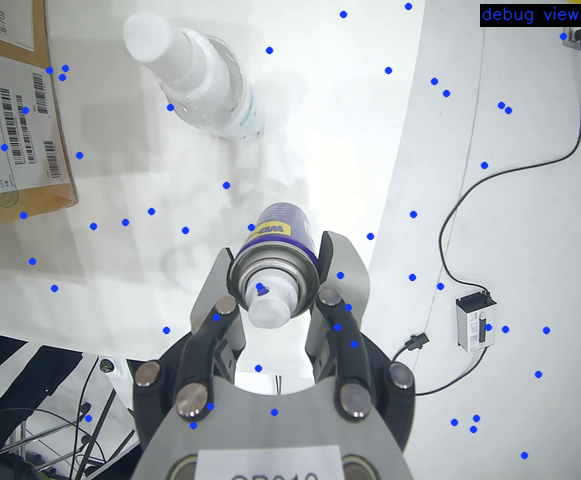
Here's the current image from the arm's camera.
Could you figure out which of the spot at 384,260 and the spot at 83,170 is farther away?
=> That would be the spot at 384,260.
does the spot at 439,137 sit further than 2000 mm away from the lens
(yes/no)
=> no
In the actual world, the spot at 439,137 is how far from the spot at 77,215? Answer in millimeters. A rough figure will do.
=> My estimate is 893 mm.
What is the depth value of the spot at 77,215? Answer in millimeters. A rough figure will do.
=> 224 mm, roughly.
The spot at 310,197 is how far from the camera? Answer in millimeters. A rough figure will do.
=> Estimated at 208 mm.
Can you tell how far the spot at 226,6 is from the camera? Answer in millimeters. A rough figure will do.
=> Looks like 156 mm.
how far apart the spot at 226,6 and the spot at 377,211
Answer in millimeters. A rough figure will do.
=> About 212 mm apart.
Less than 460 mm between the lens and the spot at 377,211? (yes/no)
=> yes
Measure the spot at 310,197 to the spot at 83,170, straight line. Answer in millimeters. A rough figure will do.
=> Roughly 224 mm.
